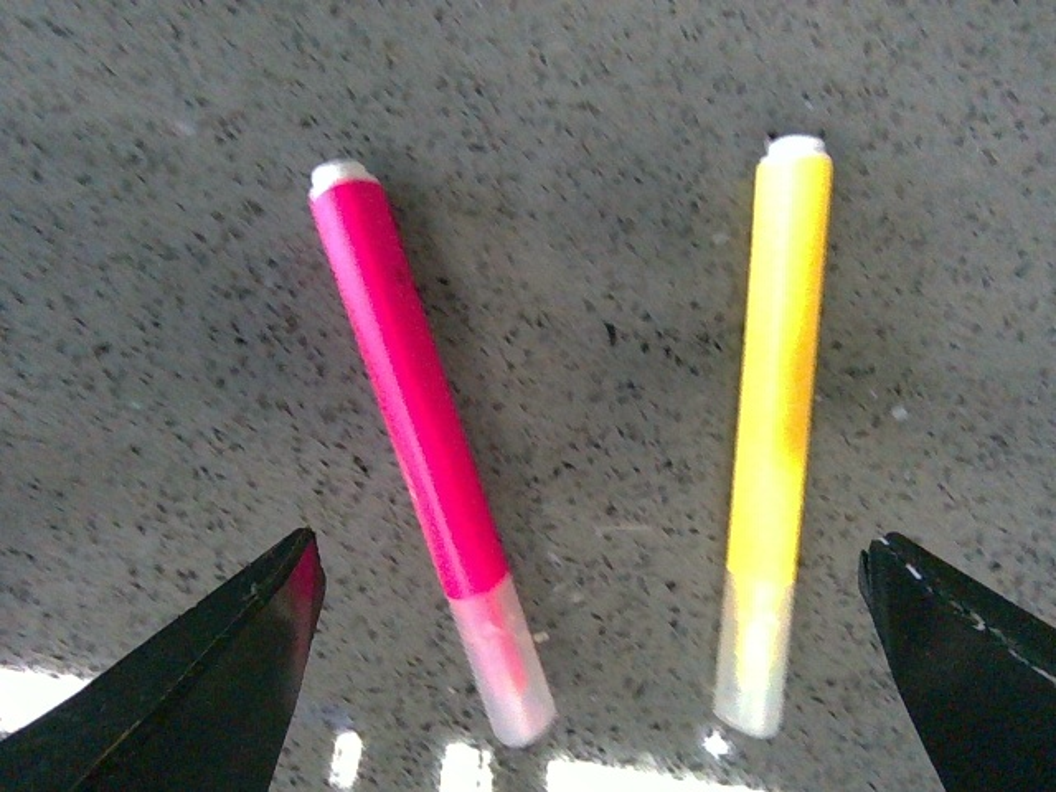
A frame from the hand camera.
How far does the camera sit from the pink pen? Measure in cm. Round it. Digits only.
14
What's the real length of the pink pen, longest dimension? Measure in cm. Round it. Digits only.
14
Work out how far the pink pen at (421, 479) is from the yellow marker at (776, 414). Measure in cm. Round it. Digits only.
8
